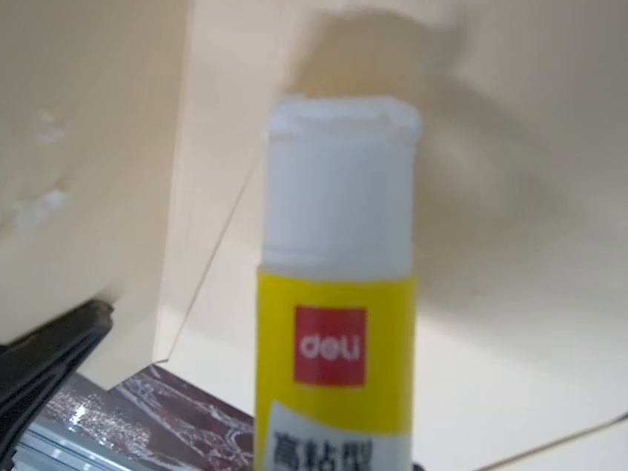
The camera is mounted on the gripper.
<question>Tell me the distance from the camera to point column 178, row 118. Measure in inches.</question>
<answer>4 inches</answer>
<question>What is the distance between point column 208, row 19 and point column 523, row 113, measured point to point in inches?</question>
<answer>2 inches</answer>
<question>Compared with point column 208, row 19, is point column 55, row 370 closer to the camera? Answer yes or no.</question>
<answer>no</answer>
<question>Find the depth of point column 584, row 118. Measure in inches.</question>
<answer>3 inches</answer>
<question>At what distance from the camera does point column 523, row 113 appear in inches?</question>
<answer>3 inches</answer>
<question>Say the depth of point column 155, row 356. Measure in inches.</question>
<answer>7 inches</answer>
